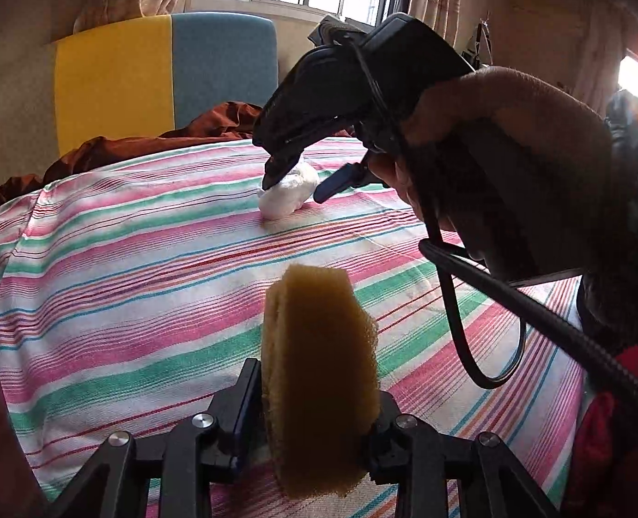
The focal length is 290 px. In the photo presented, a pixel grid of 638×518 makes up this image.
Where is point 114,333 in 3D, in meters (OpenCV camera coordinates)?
(-0.108, 0.036, 0.117)

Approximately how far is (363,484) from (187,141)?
17.70 inches

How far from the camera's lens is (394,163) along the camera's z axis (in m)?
0.14

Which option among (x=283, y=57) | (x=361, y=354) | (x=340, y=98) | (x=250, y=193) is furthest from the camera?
(x=283, y=57)

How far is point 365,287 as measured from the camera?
7.29 inches

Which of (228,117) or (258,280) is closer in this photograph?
(258,280)

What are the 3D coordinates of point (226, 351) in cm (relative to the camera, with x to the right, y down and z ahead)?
(-4.5, 4.4, 12.7)

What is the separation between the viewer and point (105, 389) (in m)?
0.09

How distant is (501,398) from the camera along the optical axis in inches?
4.97

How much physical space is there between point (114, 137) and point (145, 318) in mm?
813

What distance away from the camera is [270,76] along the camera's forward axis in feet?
2.77

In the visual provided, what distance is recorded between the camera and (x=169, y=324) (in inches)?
5.16

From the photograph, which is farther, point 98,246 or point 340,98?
point 98,246

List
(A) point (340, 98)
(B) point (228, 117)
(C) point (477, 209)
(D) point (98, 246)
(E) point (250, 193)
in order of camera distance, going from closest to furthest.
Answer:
(C) point (477, 209) < (A) point (340, 98) < (D) point (98, 246) < (E) point (250, 193) < (B) point (228, 117)

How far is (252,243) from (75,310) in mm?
130

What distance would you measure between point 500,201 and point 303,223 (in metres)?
0.17

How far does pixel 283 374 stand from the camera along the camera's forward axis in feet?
0.21

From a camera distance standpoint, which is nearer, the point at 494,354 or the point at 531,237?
the point at 531,237

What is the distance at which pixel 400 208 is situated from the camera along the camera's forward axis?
0.30 m

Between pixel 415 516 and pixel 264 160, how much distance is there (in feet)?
1.20

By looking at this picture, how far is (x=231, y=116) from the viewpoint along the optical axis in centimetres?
52.9

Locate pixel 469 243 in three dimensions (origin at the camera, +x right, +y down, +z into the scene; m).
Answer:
(0.055, -0.007, 0.093)

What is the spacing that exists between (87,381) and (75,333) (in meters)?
0.03
